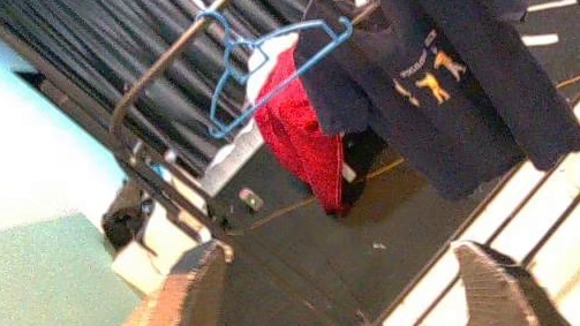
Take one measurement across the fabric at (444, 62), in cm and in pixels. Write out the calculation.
Physical size: about 34.4 cm
Edges: (316, 112), (517, 34)
Size in pixels = sqrt((517 - 316)^2 + (112 - 34)^2) = 216 px
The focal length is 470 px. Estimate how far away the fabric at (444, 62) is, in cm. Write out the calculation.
Depth = focal length * physical size / size in pixels = 470 * 34.4 / 216 = 74.9 cm
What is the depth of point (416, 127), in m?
0.806
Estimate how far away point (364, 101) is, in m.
0.818
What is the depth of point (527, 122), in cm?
73.9
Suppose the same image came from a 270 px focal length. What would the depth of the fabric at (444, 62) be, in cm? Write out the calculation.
Depth = focal length * physical size / size in pixels = 270 * 34.4 / 216 = 43.0 cm
